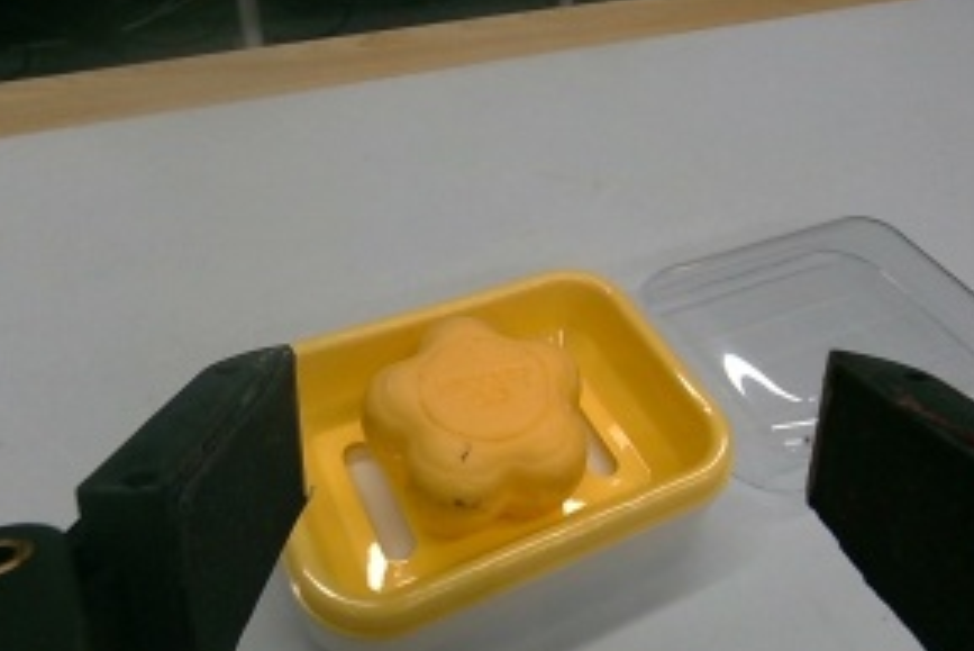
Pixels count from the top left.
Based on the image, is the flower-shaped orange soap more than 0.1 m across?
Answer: no
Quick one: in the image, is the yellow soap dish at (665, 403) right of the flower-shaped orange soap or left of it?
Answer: right
